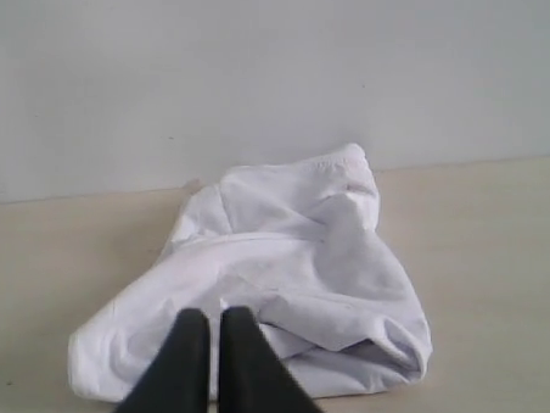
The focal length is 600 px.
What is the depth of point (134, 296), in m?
0.450
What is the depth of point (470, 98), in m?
0.604
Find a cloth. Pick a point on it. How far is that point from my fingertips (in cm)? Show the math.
Where the fingertips would meet: at (216, 350), depth ≈ 12.0 cm
Cloth: at (278, 241), depth ≈ 51.9 cm
Forward = object depth − fingertip depth = 51.9 − 12.0 = 39.9 cm
Right of the fingertips ≈ 5.2 cm
Down from the fingertips ≈ 1.2 cm
Distance = √(forward² + right² + down²) = √(39.9² + 5.2² + 1.2²) = 40.3 cm
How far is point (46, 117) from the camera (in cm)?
72.6
